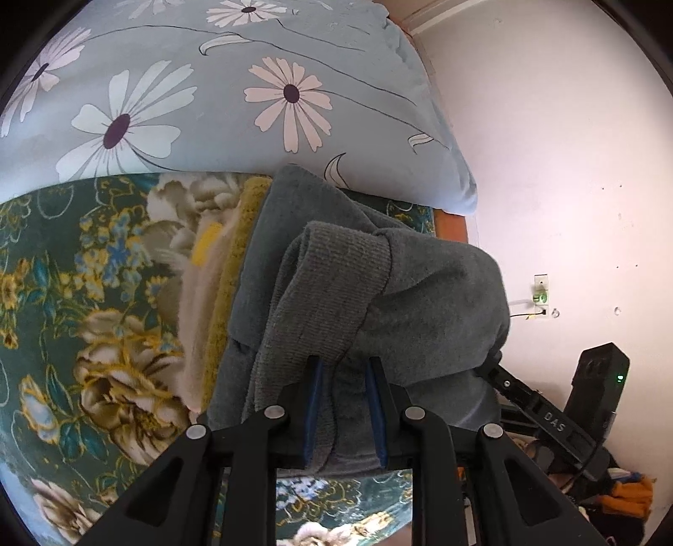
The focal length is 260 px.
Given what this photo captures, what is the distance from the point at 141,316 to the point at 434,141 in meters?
0.545

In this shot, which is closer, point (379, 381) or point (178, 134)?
point (379, 381)

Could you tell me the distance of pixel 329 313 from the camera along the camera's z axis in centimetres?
11.8

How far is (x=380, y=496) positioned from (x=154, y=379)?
17.68 inches

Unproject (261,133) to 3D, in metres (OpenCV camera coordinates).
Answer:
(-0.092, -0.187, 0.249)

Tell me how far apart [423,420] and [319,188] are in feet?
0.444

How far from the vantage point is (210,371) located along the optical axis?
15.5cm

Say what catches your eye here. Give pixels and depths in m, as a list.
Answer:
- grey garment (378, 294): 0.124 m
- daisy-print pillow (210, 92): 0.205 m

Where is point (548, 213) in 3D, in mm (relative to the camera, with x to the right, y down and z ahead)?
(1196, -456, 1074)

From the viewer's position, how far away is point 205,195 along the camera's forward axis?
267 millimetres

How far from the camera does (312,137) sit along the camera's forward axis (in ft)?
0.930

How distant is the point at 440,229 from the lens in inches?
21.10

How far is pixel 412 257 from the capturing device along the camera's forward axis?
134mm

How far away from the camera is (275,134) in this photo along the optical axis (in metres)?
0.258

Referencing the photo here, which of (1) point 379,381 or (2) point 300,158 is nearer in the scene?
(1) point 379,381

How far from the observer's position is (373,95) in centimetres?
34.7

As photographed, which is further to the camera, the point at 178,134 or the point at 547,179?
the point at 547,179

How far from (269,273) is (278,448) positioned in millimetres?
90
